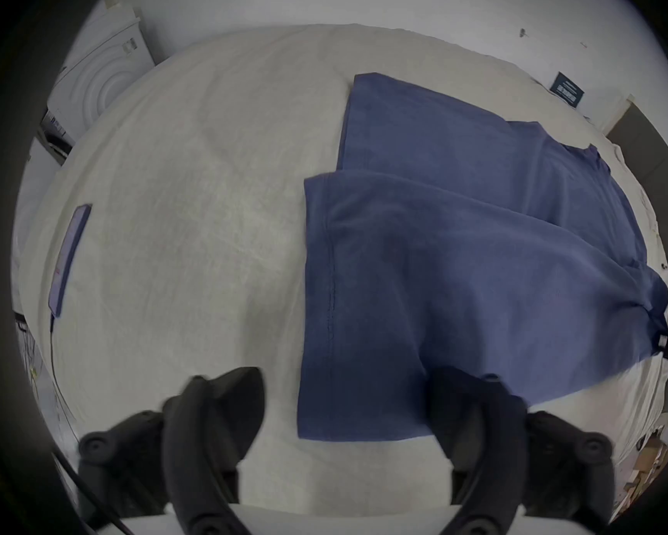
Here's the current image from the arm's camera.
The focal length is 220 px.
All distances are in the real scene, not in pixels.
distance from point (395, 220) to point (468, 152) is roughly 4.4 inches
In camera coordinates, point (408, 386) has a depth of 4.8 inches.
Judging by eye, point (468, 152) is 6.6 inches from the camera.
